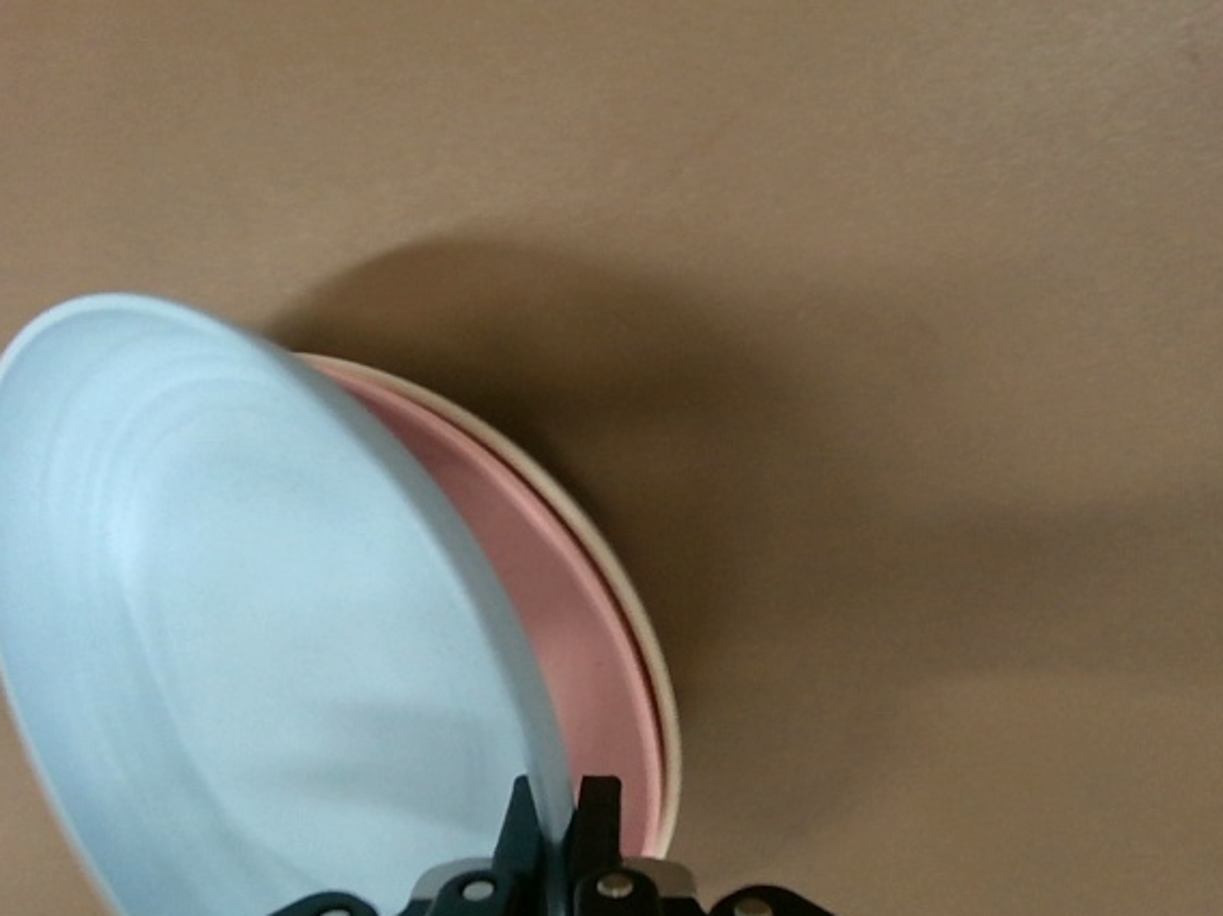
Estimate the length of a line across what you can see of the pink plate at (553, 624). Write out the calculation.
Actual size ≈ 12.4 cm
Opposite edges: (412, 382), (678, 804)
Apparent size = sqrt((678 - 412)^2 + (804 - 382)^2) = 499 px
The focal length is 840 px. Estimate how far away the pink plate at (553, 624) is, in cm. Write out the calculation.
Depth = focal length * actual size / apparent size = 840 * 12.4 / 499 = 20.9 cm
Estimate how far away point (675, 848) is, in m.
0.245
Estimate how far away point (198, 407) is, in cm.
18.3
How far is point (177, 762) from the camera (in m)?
0.227
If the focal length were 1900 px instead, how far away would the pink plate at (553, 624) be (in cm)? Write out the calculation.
Depth = focal length * actual size / apparent size = 1900 * 12.4 / 499 = 47.2 cm
